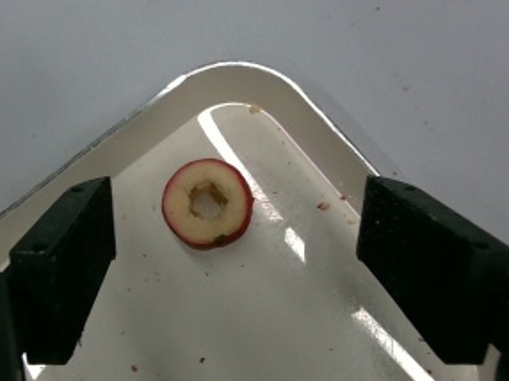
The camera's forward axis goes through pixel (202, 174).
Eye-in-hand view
Where is the round apple slice located with respect to the camera? Answer as x, y, z in cm, with axes x right, y down, z forward. -> (0.2, 1.0, 12.7)
